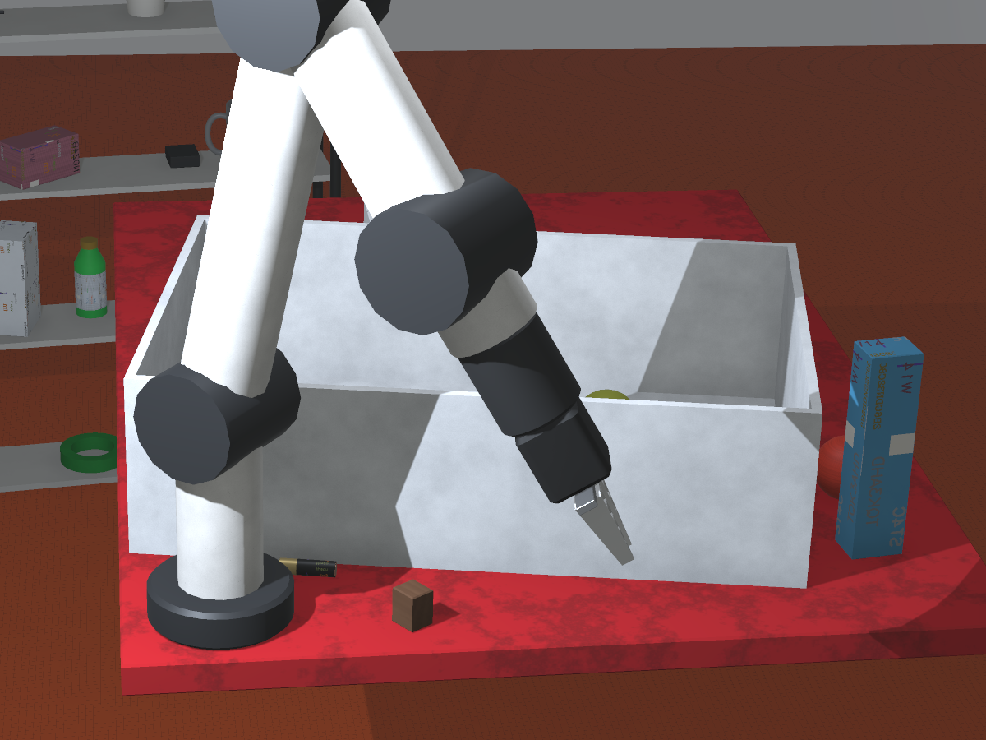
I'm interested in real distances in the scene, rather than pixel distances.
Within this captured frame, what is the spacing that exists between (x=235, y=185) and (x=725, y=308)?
749mm

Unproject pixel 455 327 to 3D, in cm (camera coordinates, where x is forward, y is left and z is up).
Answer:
(182.0, 2.7, 3.1)

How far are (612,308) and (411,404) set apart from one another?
43.3cm

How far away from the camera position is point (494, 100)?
6.44m

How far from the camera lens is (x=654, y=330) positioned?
2.55 m

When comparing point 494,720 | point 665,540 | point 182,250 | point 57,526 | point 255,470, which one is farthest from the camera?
point 57,526

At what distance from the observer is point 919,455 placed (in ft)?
15.16

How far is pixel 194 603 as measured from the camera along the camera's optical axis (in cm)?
208.8

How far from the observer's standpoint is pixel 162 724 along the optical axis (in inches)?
146.18

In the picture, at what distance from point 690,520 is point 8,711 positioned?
1.81 m

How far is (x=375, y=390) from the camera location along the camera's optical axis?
2161mm

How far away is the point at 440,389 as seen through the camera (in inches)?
101.12

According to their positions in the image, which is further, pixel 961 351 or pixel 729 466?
pixel 961 351

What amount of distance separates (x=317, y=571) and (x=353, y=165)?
0.50 m

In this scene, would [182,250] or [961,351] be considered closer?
[182,250]

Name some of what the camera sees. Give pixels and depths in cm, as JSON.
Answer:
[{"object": "battery", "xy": [311, 566], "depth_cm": 220.2}, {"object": "block", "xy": [412, 605], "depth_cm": 211.4}]

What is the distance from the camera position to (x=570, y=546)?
7.258 feet

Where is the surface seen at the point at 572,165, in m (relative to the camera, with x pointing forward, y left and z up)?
(6.010, -0.189, 0.487)
